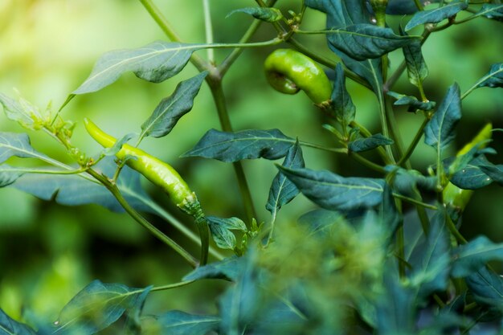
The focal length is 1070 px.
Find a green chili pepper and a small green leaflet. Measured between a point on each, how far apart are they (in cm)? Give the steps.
Green chili pepper: at (158, 178), depth ≈ 53.4 cm
Small green leaflet: at (140, 63), depth ≈ 51.9 cm
Offset in the image plane ≈ 5.6 cm
Depth offset = 53.4 − 51.9 = 1.5 cm
Distance = √(offset in the image plane² + depth offset²) = √(5.6² + 1.5²) = 5.8 cm
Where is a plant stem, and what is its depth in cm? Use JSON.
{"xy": [142, 218], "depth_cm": 52.2}
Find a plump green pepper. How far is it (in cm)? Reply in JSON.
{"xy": [455, 192], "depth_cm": 56.6}
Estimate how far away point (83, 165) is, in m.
0.50
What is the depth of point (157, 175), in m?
0.53
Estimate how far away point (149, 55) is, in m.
0.53
